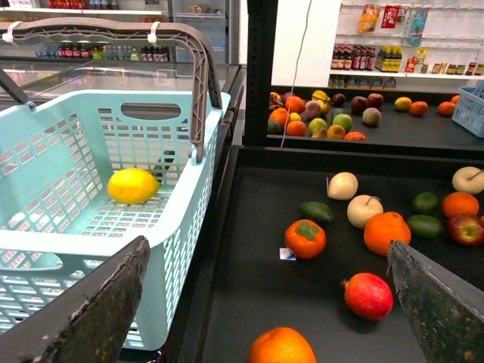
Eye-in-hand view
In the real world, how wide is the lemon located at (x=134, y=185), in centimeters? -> 6.2 centimeters
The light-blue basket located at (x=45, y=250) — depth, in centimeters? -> 18.6 centimeters
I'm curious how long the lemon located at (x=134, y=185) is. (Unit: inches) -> 3.4 inches
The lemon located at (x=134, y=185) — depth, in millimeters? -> 509 millimeters
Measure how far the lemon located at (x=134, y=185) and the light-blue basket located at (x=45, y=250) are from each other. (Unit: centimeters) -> 33.0 centimeters
